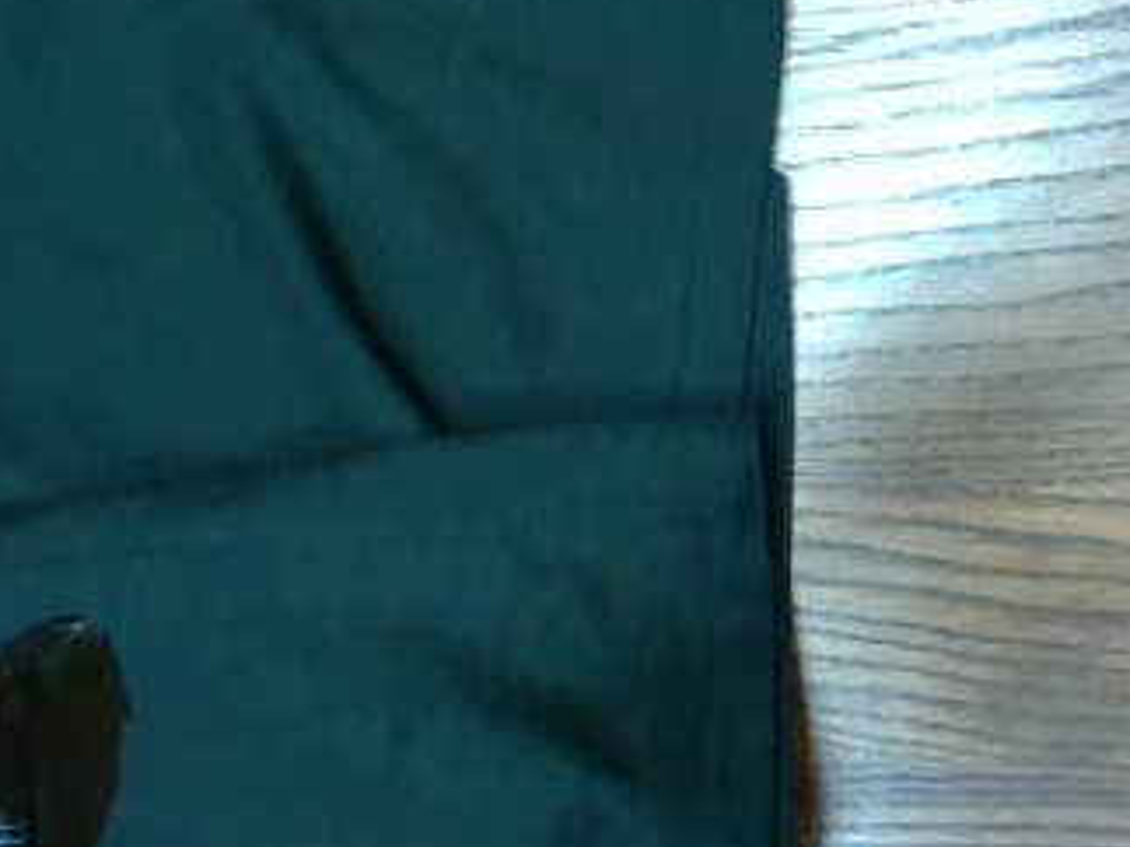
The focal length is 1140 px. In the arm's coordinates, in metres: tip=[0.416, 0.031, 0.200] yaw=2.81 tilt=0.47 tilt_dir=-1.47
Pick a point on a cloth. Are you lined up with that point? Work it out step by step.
Cloth: pixel (162, 267)
Going straight down, the gripper lands at: (815, 395)
Gap right in the picture ≈ -0.194 m
Gap up in the picture ≈ 0.032 m
Picture right, in the arm's axes = (cos(yaw), sin(yaw)) = (cos(2.81), sin(2.81)) = (-0.946, 0.326)
Picture up, in the arm's axes = (-sin(yaw), cos(yaw)) = (-0.326, -0.946)
Move = gap right × picture right + gap up × picture up = -0.194 × (-0.946, 0.326) + 0.032 × (-0.326, -0.946) = (0.173, -0.094) m
New position = tip + move = (0.416, 0.031) + (0.173, -0.094) = (0.589, -0.063) m
Distance to move = √(0.173² + (-0.094)²) = 0.197 m
Lined up (within 0.02 m)? 0.197 ≥ 0.02, so no
